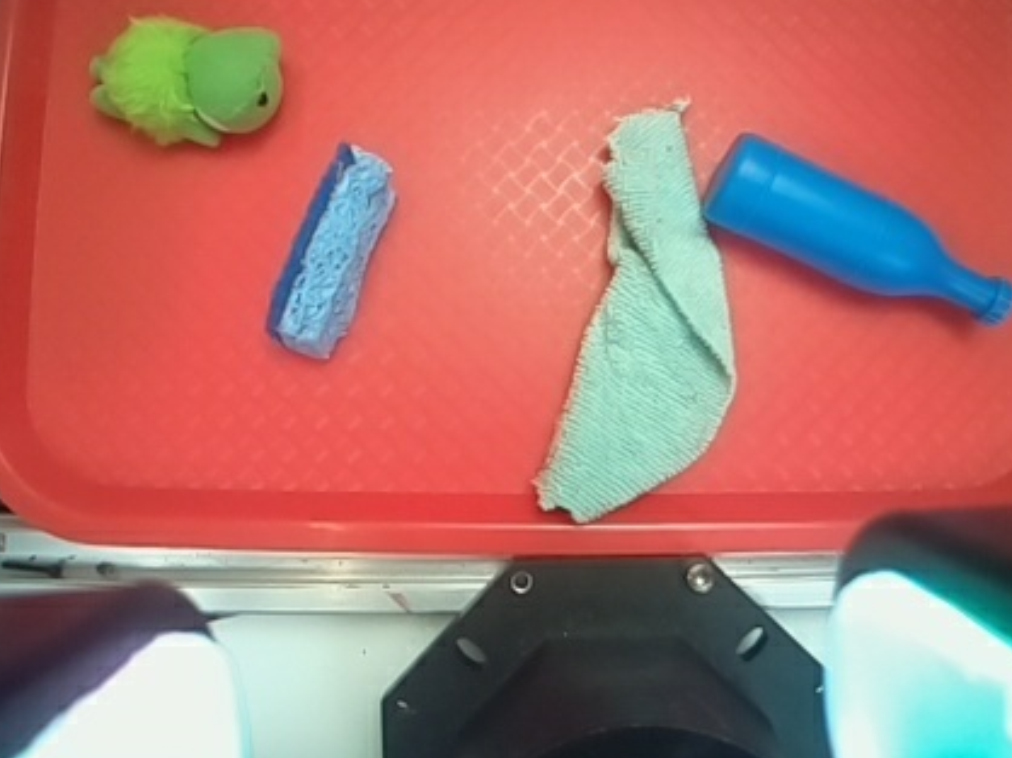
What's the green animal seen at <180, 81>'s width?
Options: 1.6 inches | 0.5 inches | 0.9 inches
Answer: 1.6 inches
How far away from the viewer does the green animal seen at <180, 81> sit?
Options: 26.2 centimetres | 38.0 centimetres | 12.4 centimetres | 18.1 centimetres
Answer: 26.2 centimetres
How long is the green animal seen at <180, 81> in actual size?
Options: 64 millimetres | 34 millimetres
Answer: 64 millimetres
